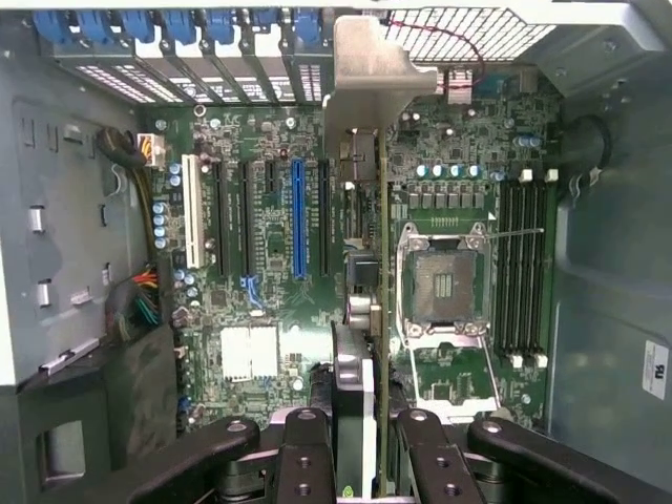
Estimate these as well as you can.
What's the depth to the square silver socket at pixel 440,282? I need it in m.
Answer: Looks like 0.334 meters.
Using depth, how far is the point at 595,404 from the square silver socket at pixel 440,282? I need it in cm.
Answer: The distance is about 13.6 centimeters.
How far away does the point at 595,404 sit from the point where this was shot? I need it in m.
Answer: Roughly 0.283 meters from the viewpoint.
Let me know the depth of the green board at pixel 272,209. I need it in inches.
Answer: 12.9 inches, roughly.
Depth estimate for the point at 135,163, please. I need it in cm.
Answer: It's roughly 27.3 centimeters from the lens.
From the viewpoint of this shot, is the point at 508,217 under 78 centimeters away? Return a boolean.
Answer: True
